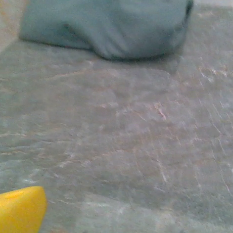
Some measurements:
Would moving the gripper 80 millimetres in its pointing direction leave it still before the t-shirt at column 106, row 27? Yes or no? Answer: yes
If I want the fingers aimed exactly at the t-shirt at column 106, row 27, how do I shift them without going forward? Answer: 44 millimetres left; 70 millimetres up
